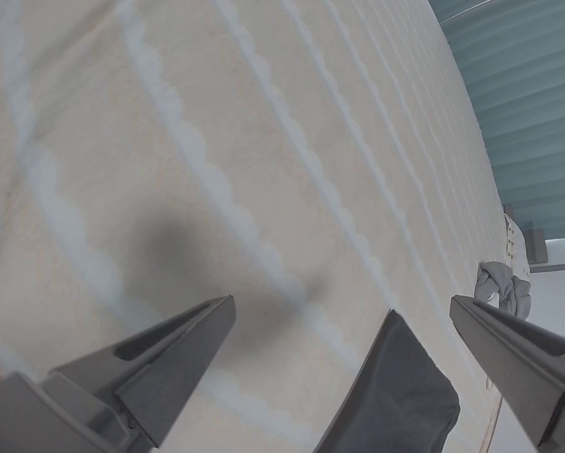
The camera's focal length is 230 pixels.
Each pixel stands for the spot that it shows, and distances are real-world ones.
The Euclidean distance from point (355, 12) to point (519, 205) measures 1805 mm.
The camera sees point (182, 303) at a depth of 124 mm.
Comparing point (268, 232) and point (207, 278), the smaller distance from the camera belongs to point (207, 278).
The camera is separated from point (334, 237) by 189 mm.
